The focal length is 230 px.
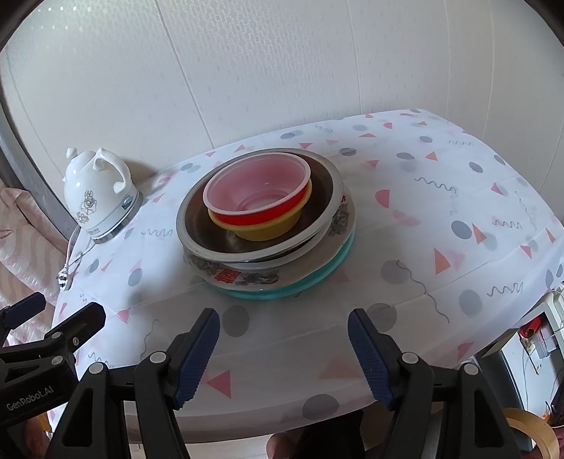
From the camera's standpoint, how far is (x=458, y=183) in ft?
0.89

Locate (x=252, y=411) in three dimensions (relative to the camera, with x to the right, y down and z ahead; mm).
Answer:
(-25, 150, 146)

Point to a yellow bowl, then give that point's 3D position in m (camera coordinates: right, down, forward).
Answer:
(266, 231), at (-0.015, 0.002, 0.218)

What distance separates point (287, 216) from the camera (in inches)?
8.14

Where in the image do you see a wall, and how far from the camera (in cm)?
(288, 63), 40.1 cm

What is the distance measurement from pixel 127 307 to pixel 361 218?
0.32 metres

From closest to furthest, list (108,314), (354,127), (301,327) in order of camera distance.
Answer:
(301,327) < (108,314) < (354,127)

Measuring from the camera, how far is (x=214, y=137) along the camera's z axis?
0.48m

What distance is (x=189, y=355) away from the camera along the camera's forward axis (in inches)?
2.75

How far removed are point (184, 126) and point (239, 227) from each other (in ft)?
1.20

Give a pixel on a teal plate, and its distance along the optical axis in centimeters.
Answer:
[318,276], 20.3 centimeters

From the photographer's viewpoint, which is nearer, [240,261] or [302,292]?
[240,261]

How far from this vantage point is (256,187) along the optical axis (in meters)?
0.28

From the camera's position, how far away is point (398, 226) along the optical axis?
0.802ft

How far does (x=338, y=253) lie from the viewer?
8.35 inches

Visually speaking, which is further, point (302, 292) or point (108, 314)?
point (108, 314)

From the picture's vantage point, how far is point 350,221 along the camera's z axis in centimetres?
22.1

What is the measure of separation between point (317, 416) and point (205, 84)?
0.55 metres

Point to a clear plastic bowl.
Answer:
(256,187)

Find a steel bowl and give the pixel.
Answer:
(326, 198)

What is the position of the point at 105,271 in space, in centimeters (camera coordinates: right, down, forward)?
(-30.1, 6.4, 30.0)

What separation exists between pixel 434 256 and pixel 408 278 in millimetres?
44

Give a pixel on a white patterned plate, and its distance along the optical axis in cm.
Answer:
(251, 278), 20.2 cm
